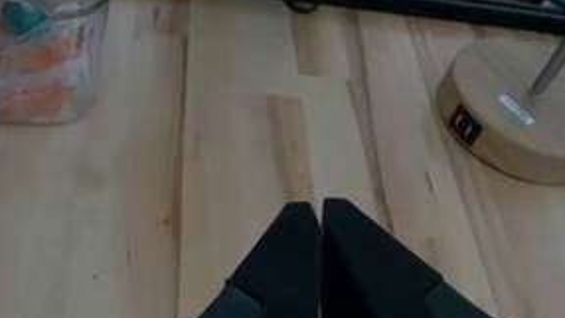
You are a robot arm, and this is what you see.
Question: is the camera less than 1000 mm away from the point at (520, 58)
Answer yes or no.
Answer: Yes.

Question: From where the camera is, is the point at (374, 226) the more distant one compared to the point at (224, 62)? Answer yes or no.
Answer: No.

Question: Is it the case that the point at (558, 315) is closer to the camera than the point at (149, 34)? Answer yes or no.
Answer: Yes.

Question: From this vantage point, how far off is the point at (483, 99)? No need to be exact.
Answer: 516 mm.

